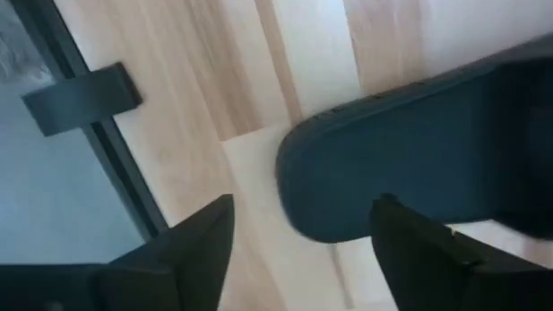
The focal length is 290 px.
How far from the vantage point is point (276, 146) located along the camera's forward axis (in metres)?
0.18

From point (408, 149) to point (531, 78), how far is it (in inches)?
2.32

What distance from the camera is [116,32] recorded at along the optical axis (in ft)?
0.49

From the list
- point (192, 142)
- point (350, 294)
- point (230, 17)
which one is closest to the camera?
point (230, 17)

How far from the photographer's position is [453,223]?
6.44 inches

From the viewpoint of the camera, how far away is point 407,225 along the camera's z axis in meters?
0.08

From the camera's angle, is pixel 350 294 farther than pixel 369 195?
Yes

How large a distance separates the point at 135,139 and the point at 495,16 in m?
0.21

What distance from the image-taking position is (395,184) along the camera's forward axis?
0.503ft

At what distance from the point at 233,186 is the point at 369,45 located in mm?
114

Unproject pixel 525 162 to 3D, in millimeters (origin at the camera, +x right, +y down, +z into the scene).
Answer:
(119, 3, 140)

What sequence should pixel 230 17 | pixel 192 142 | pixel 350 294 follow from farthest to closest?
pixel 350 294 > pixel 192 142 > pixel 230 17

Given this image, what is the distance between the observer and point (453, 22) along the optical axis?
154mm

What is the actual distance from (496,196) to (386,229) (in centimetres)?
10.5

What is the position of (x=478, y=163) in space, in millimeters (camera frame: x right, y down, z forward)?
(102, 4, 148)

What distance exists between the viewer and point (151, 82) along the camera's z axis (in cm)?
16.0

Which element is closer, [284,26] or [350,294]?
[284,26]

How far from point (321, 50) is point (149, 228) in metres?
0.16

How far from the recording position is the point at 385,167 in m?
0.15

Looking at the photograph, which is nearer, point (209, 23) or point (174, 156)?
point (209, 23)

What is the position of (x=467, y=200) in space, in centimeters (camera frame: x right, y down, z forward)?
(10.2, 2.4, 15.7)

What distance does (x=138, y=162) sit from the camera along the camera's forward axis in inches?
6.96

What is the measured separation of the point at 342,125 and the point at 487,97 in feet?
0.22
